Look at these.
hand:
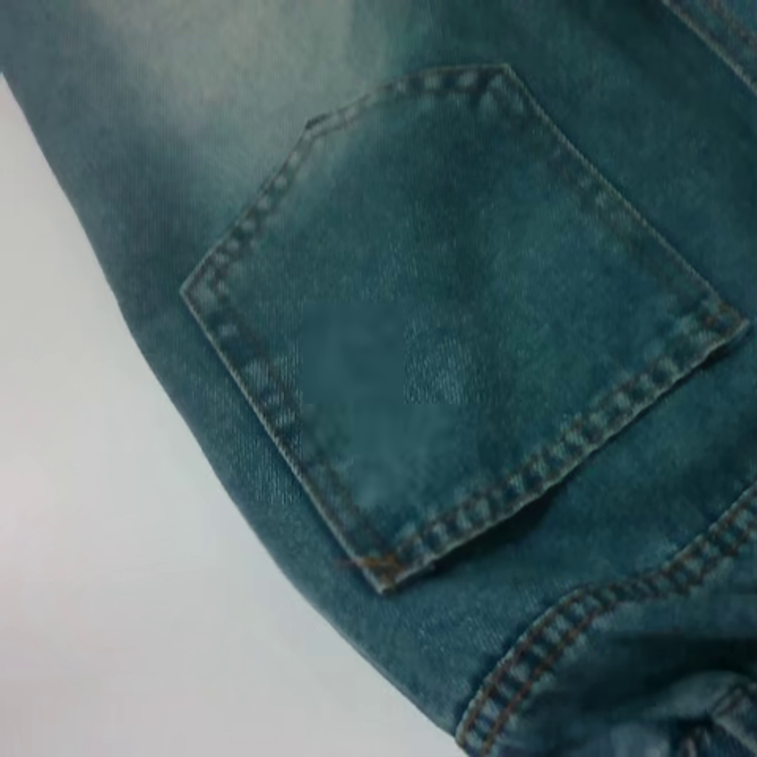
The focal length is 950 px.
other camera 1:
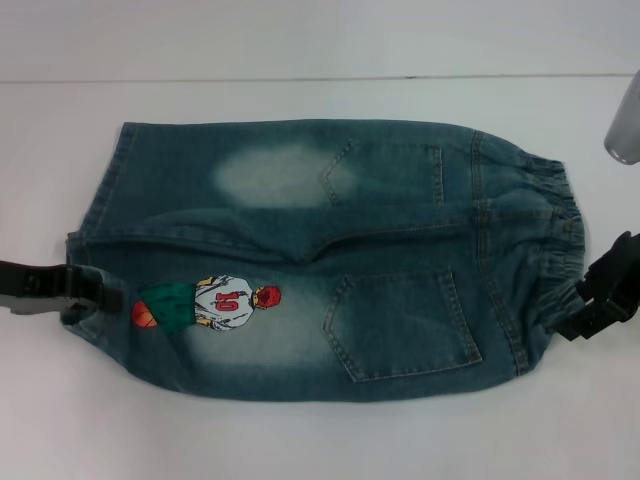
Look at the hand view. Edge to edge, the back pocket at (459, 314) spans 115 millimetres.
